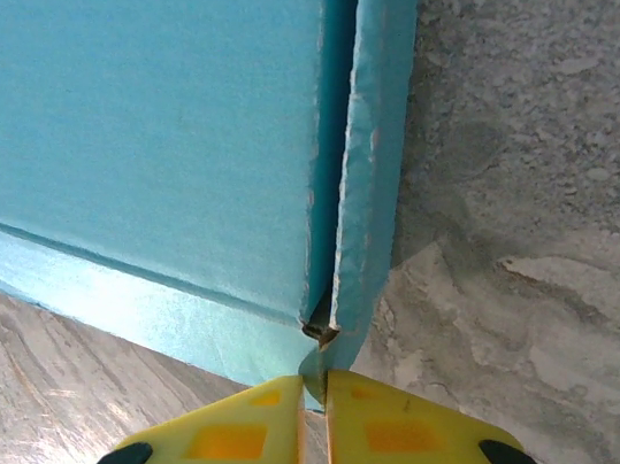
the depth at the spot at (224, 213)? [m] 0.087 m or so.
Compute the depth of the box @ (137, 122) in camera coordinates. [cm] That's 9.2 cm.
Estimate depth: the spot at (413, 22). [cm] 8.9 cm or so.
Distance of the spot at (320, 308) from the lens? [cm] 8.5 cm or so.
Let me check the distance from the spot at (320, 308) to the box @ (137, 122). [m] Somewhere around 0.053 m.
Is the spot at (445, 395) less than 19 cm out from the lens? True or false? True
